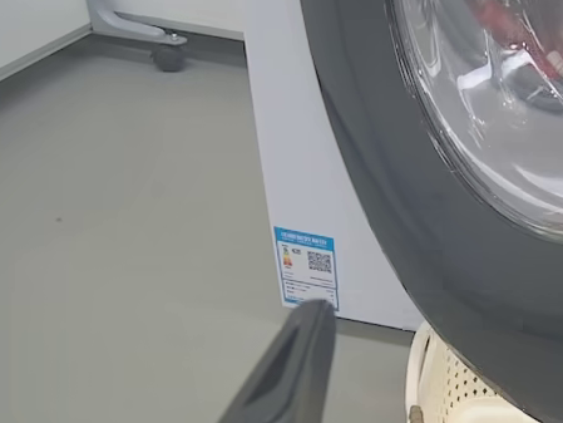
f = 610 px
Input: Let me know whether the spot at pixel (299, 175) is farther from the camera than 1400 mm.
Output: Nope
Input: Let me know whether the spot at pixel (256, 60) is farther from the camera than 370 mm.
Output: Yep
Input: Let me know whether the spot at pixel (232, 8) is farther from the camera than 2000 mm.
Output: Nope
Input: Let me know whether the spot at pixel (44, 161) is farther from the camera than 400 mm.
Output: Yep
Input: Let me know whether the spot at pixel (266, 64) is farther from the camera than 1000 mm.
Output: Nope
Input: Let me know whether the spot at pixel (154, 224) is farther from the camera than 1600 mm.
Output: Nope
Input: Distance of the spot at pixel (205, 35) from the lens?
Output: 1284 mm
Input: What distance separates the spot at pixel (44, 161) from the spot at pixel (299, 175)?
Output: 593 mm
